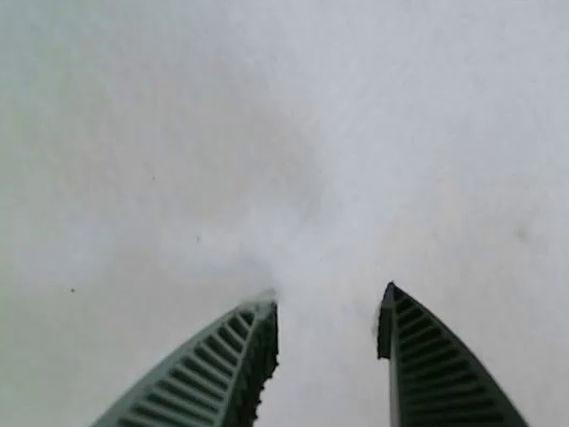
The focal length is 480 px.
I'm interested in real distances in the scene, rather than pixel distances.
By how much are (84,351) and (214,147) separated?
73mm

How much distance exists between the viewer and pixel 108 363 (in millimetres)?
151

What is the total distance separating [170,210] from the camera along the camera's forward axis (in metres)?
0.151

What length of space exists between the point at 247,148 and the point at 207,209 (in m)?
0.023

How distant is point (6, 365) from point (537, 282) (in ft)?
0.558

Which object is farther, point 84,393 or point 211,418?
point 84,393

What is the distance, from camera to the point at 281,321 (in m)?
0.155

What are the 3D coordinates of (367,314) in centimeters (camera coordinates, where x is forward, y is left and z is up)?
(15.8, -2.7, -3.3)

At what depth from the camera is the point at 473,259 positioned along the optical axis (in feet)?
0.526

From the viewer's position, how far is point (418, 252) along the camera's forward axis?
0.158 m

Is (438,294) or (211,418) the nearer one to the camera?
(211,418)

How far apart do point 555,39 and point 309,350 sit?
13.1 centimetres

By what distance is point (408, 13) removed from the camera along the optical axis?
0.506 feet

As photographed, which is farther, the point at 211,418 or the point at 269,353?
the point at 269,353

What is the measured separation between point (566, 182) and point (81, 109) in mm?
158

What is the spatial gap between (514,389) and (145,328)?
124mm

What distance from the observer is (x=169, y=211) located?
0.151 m

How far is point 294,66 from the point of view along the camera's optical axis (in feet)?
0.498

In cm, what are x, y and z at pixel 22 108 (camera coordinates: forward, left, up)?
(14.5, 7.6, 3.1)

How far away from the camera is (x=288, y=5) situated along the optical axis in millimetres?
151

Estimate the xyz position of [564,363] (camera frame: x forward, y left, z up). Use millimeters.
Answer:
(165, -97, -52)
